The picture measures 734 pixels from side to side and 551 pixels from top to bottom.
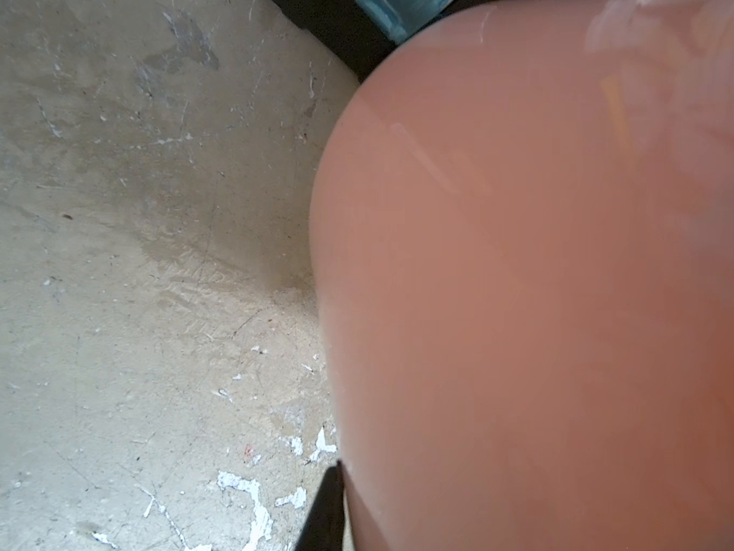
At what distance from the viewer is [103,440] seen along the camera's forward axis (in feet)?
0.643

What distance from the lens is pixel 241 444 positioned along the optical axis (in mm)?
237

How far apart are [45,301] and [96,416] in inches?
2.47

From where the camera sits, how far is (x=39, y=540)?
0.589 feet

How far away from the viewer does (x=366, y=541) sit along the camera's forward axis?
0.225ft

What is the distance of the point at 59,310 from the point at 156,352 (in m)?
0.051

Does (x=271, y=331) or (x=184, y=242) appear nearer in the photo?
(x=184, y=242)

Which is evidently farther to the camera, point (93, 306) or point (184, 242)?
point (184, 242)

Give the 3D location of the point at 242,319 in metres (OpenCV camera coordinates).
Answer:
(-0.083, 0.027, 0.241)

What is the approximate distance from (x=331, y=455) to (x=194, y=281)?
6.13 inches

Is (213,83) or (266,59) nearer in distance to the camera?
(213,83)

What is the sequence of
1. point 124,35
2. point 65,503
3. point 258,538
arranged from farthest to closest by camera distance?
1. point 258,538
2. point 124,35
3. point 65,503

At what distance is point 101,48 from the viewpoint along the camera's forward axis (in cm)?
20.3

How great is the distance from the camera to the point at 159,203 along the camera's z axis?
0.710 feet

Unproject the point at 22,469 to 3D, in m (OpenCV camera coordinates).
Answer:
(-0.171, 0.091, 0.178)

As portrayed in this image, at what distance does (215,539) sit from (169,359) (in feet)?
0.369

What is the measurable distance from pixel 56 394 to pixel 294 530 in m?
0.172

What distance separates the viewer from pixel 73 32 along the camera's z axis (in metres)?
0.197

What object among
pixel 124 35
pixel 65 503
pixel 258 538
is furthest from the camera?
pixel 258 538

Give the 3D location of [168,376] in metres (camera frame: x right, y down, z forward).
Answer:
(-0.119, 0.057, 0.215)

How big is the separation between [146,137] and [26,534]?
0.669ft

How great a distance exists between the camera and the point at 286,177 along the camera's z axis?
262mm

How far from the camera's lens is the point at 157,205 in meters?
0.216
